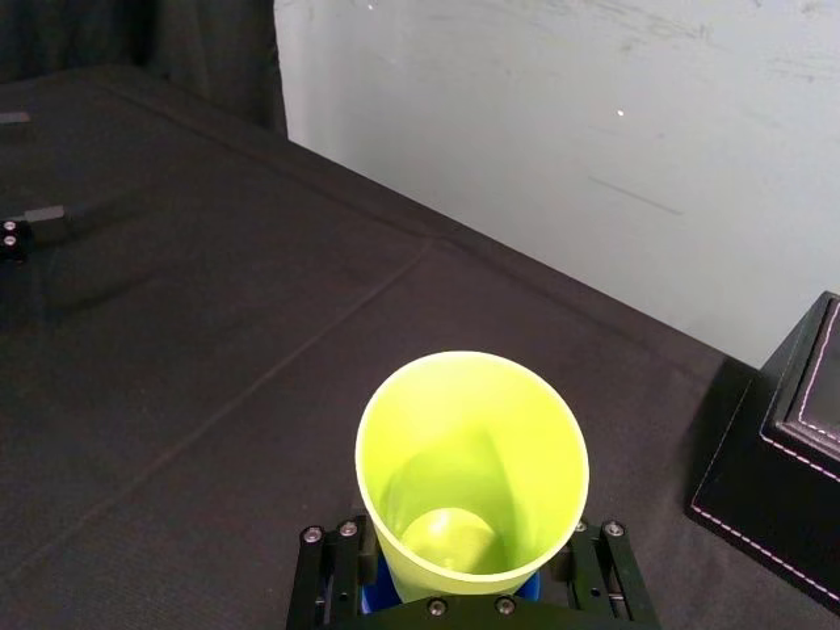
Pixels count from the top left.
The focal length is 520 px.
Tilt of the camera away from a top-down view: 46°
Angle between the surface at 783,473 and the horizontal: 89°
